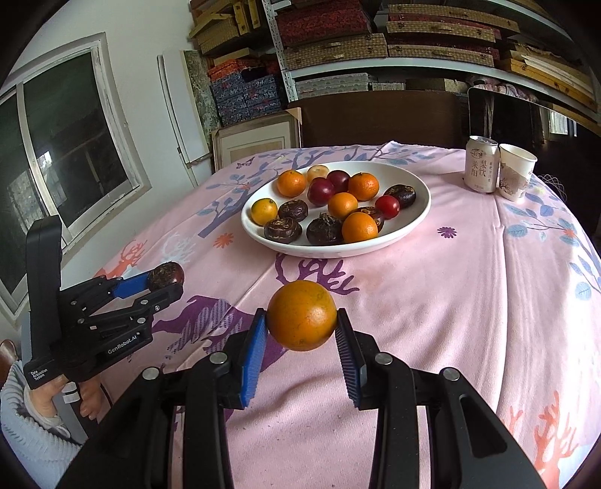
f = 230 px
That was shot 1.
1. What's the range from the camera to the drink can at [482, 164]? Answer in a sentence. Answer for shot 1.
Measured from the camera, the drink can at [482, 164] is 26.6 centimetres away.
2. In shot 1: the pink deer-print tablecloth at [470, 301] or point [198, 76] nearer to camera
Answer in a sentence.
Depth-wise, of the pink deer-print tablecloth at [470, 301] and point [198, 76], the nearer is the pink deer-print tablecloth at [470, 301].
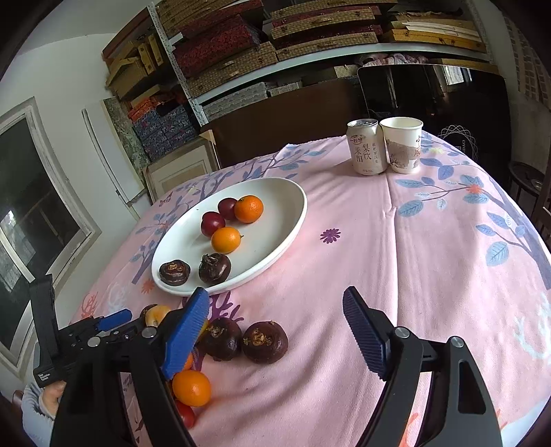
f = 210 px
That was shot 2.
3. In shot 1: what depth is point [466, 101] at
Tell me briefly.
Point [466, 101] appears at a camera distance of 66.7 centimetres.
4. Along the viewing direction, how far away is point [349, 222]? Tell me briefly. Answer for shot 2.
Point [349, 222] is at a depth of 26.3 centimetres.
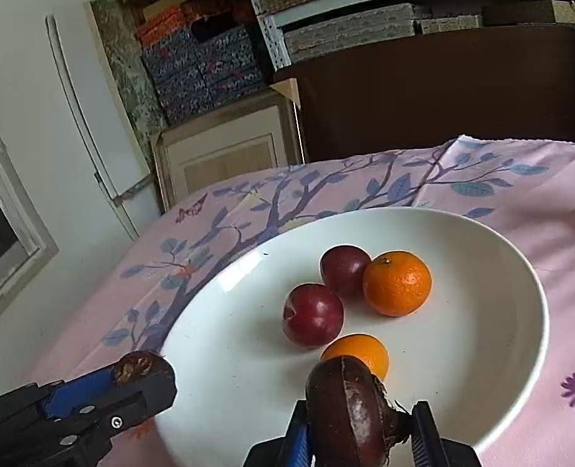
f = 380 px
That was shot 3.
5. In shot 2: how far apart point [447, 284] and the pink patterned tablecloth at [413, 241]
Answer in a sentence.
From point [447, 284] to the pink patterned tablecloth at [413, 241] it is 6.7 centimetres.
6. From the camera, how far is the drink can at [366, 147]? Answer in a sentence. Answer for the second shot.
Along the camera's viewing axis, the drink can at [366, 147] is 29.9 centimetres out.
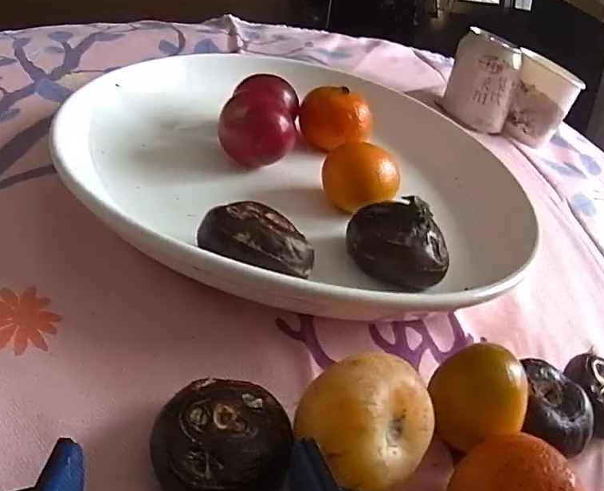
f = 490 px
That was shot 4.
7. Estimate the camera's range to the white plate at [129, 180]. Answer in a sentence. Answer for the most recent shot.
The white plate at [129, 180] appears at a camera distance of 22.8 centimetres.
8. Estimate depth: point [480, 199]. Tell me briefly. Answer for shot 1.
The depth of point [480, 199] is 28.0 centimetres.
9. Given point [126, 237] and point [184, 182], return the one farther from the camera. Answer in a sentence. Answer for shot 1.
Of the two, point [126, 237] and point [184, 182], the farther is point [184, 182].
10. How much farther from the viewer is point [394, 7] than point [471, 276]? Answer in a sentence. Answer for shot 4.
Behind point [471, 276], at a greater camera distance, sits point [394, 7], by 83.2 centimetres.
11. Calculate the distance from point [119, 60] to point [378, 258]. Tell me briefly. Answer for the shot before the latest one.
distance from point [119, 60] to point [378, 258] is roughly 153.5 centimetres
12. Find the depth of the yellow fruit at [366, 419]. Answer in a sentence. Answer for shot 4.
From the lens, the yellow fruit at [366, 419] is about 12.1 centimetres away.
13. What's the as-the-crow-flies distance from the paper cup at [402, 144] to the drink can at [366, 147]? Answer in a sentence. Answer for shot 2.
A string stretched from the paper cup at [402, 144] to the drink can at [366, 147] would measure 6.1 centimetres.
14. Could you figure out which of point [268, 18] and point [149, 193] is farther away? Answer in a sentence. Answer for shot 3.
Between point [268, 18] and point [149, 193], the more distant from the lens is point [149, 193].
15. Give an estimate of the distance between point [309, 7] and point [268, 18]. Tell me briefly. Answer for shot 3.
Point [309, 7] and point [268, 18] sit about 13.9 centimetres from each other.
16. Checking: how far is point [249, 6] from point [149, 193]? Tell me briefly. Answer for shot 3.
The estimated distance from point [149, 193] to point [249, 6] is 82.2 centimetres.
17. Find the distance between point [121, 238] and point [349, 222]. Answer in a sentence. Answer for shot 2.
The actual distance between point [121, 238] and point [349, 222] is close to 147.5 centimetres.
